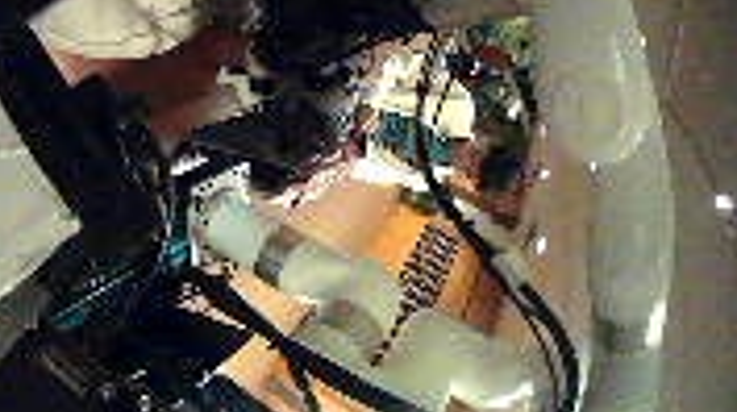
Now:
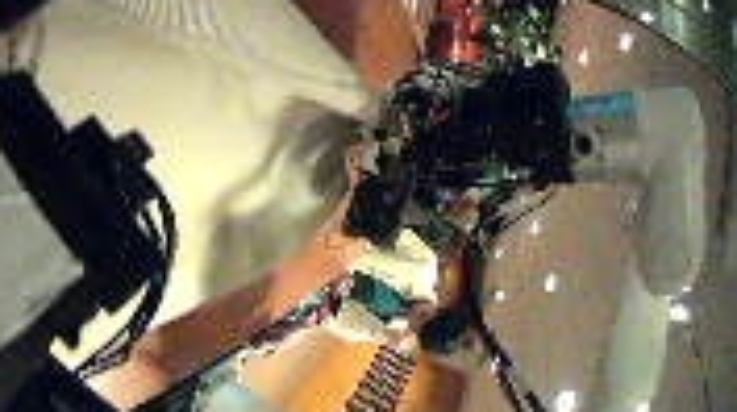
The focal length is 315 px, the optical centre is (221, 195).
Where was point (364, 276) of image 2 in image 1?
[393, 115]
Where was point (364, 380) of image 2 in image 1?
[410, 259]
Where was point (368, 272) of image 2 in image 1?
[394, 110]
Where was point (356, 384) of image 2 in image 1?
[402, 264]
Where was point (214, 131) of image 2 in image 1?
out of view
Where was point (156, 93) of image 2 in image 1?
out of view
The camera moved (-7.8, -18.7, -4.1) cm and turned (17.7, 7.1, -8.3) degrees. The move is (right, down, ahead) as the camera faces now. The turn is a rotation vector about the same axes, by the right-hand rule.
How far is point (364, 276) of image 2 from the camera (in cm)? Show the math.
Same point in image 1: (393, 115)
Lens distortion: too large to triangulate
Depth ≈ 122.7 cm
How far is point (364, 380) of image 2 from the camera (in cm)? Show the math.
Same point in image 1: (410, 259)
Lens distortion: too large to triangulate
Depth ≈ 482.3 cm
